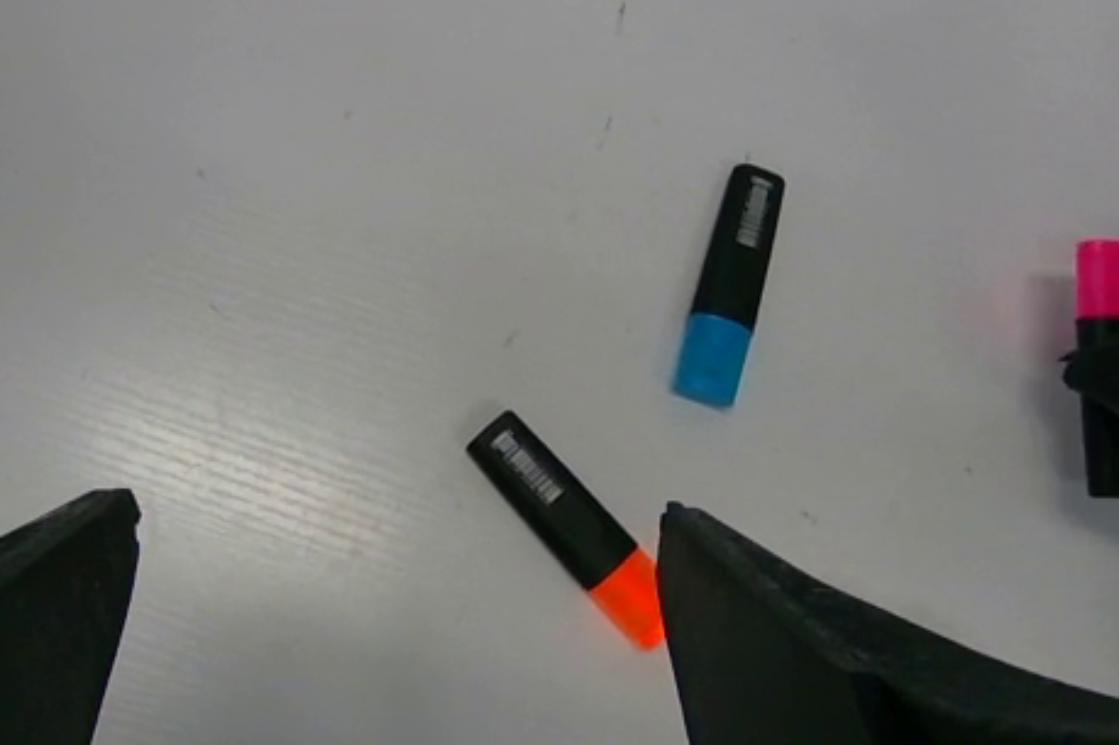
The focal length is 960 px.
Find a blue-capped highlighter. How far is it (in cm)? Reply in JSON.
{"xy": [726, 306], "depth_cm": 38.8}
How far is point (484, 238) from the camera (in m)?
0.394
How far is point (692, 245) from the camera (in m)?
0.406
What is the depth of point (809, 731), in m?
0.089
